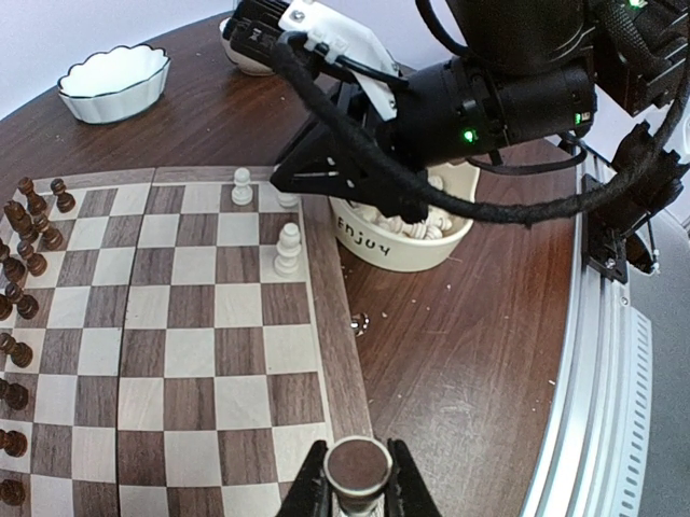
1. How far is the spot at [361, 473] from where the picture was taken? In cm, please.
~7.3 centimetres
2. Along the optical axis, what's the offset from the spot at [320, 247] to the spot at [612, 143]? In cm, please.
~25.1 centimetres
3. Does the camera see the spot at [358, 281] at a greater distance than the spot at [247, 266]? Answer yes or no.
yes
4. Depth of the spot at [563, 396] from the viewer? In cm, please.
~25.2 centimetres
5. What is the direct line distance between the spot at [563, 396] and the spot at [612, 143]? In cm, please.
~50.3 centimetres
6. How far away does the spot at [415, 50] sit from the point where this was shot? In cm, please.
~55.9 centimetres
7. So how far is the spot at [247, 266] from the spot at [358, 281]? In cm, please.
~8.6 centimetres
